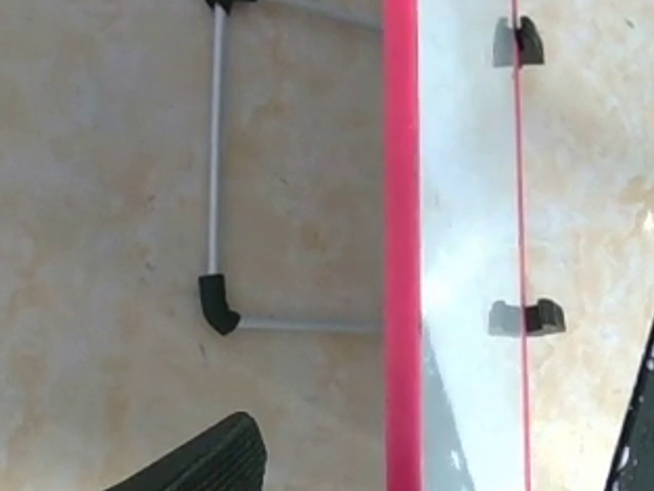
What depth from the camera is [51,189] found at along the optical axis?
0.373 m

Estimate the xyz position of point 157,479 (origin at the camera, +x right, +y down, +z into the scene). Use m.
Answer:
(-0.020, 0.028, 0.113)

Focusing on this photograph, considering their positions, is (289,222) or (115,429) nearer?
(115,429)

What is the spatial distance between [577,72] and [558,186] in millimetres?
75

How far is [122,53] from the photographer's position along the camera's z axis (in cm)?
39.6

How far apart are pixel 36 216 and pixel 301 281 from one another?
0.110 meters

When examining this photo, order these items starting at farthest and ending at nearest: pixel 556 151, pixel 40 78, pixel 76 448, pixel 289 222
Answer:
pixel 556 151 → pixel 289 222 → pixel 40 78 → pixel 76 448

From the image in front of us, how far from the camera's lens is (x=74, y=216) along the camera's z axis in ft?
1.227

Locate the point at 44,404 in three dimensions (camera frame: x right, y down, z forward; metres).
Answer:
(-0.102, 0.060, 0.355)

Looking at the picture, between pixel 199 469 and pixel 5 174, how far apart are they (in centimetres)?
27.4

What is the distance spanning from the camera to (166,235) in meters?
0.388

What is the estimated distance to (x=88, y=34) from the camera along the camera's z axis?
39.1 centimetres

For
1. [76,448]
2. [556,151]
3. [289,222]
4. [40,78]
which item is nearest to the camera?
[76,448]

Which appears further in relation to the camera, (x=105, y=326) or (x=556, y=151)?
(x=556, y=151)

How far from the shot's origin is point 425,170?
0.179m

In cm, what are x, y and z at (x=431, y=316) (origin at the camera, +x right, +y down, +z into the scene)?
(2.1, 1.4, 17.9)

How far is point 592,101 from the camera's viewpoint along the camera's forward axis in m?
0.516

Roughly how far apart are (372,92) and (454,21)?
0.218 metres

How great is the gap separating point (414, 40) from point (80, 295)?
0.230 metres

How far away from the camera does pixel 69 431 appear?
0.357m

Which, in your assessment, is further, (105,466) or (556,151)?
(556,151)

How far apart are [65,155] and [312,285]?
112mm

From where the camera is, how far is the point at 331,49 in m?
0.441
